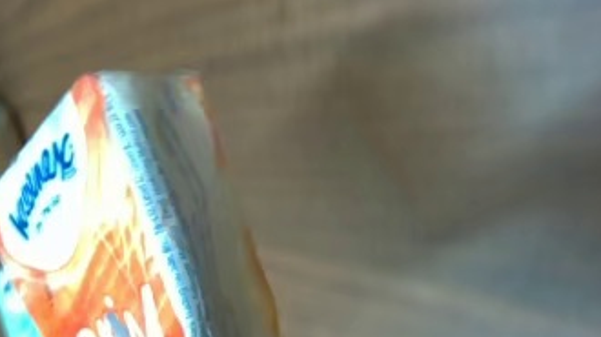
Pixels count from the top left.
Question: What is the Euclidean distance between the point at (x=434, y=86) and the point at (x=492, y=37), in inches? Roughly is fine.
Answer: My estimate is 1 inch.

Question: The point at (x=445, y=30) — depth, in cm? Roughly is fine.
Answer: About 21 centimeters.

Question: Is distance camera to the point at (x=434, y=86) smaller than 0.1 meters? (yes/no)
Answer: no

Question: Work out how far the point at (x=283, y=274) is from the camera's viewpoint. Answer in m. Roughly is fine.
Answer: The depth is 0.26 meters.

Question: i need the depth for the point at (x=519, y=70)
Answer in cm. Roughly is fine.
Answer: I'd estimate 20 centimeters.

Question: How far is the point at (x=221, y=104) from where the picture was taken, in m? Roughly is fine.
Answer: The camera is 0.26 meters from the point at (x=221, y=104).

